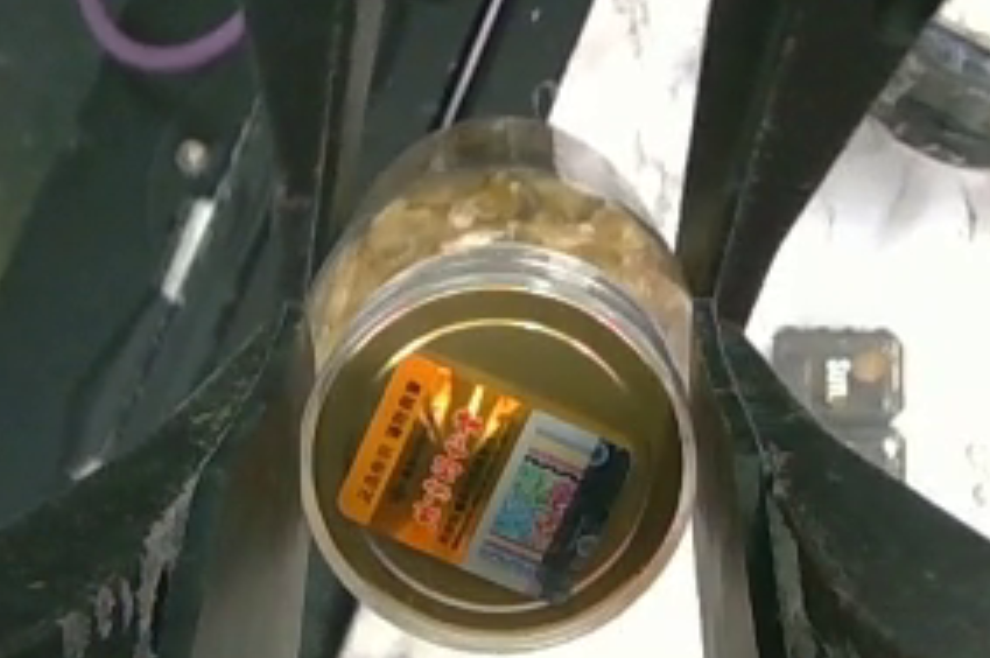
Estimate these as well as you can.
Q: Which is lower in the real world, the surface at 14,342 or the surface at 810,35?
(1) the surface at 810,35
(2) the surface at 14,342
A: (2)
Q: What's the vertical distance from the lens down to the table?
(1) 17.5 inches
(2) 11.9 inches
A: (1)
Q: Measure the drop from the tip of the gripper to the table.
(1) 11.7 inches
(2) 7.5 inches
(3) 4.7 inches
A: (1)
